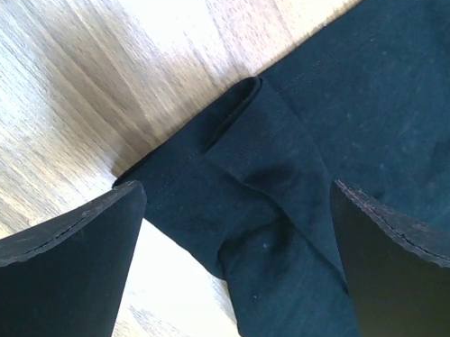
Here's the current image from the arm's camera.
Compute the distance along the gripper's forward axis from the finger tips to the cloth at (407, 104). 83 millimeters
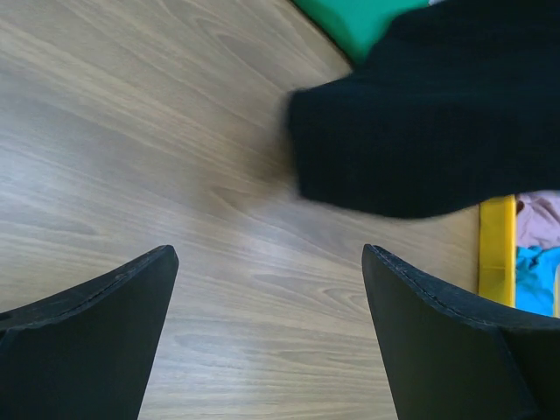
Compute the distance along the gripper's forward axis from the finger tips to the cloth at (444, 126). 90 millimeters
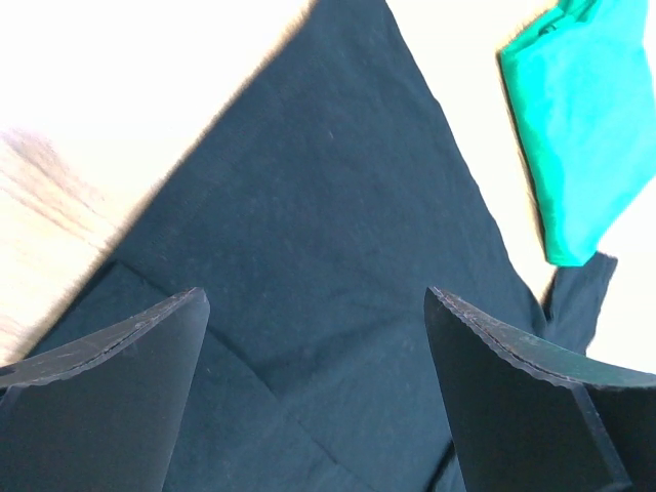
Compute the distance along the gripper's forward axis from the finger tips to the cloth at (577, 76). 249 millimeters
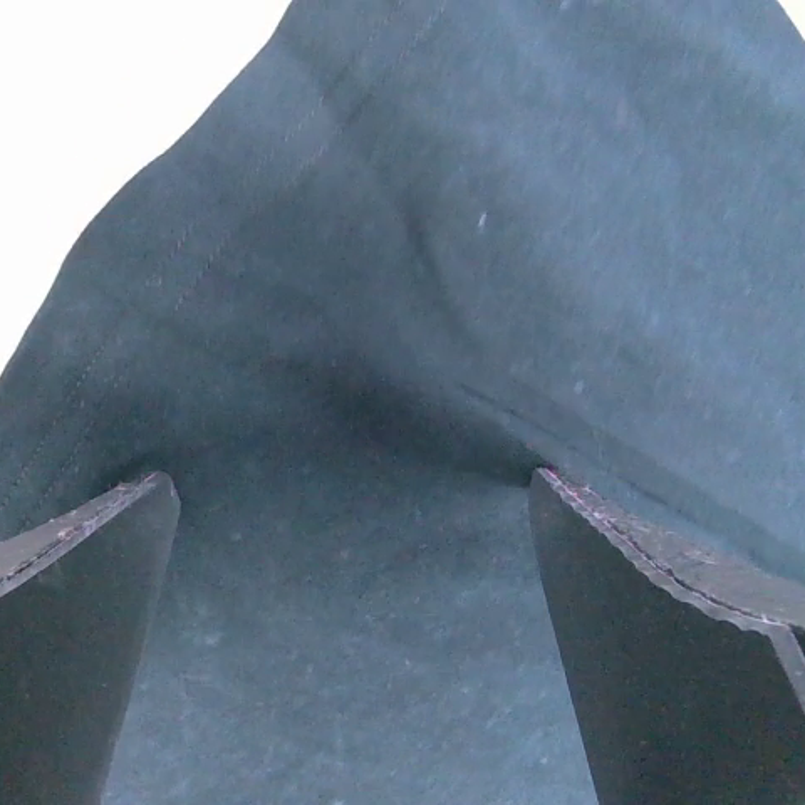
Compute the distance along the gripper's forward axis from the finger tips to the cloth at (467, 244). 39 millimeters
